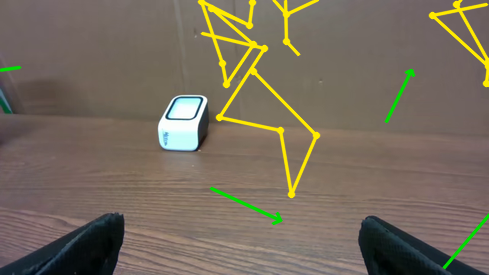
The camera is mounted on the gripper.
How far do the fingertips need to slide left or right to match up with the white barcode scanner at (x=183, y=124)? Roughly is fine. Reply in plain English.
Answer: 12 cm left to line up with the white barcode scanner at (x=183, y=124).
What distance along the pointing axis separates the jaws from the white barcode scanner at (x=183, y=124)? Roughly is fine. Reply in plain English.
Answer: That'd be 40 cm.
